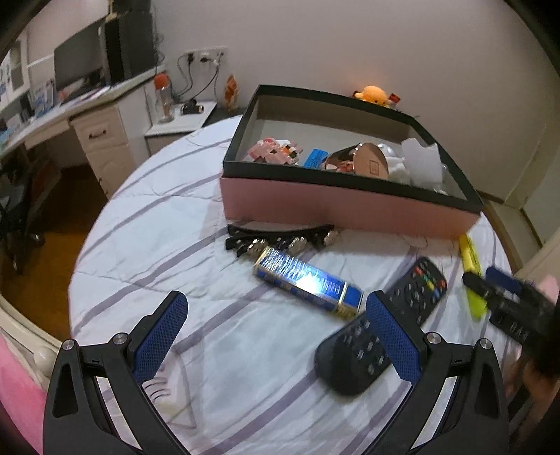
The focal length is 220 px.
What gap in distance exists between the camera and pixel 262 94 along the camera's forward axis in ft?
0.967

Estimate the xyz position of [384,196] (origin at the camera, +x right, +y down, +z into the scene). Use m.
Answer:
(0.090, -0.028, 0.159)

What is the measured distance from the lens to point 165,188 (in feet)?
0.677

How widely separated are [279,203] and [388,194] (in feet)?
0.300

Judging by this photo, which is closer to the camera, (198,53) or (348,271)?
(348,271)

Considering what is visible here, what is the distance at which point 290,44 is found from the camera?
32.92 inches

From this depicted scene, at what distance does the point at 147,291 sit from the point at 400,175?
248 mm

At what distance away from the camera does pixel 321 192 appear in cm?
16.3

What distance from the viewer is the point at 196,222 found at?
7.18 inches

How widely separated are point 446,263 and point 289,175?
0.189 m

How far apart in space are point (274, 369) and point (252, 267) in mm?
76

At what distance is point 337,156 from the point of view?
0.192 meters

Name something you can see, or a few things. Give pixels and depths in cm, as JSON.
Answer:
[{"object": "remote control", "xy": [345, 363], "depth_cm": 10.9}]

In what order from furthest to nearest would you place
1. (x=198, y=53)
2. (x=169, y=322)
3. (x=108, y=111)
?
(x=198, y=53), (x=108, y=111), (x=169, y=322)

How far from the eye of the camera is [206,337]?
12.4 cm

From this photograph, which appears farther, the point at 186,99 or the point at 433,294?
the point at 186,99

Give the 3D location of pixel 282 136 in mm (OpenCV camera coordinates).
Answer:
(11, -133, 286)

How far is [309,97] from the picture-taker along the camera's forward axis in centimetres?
29.9
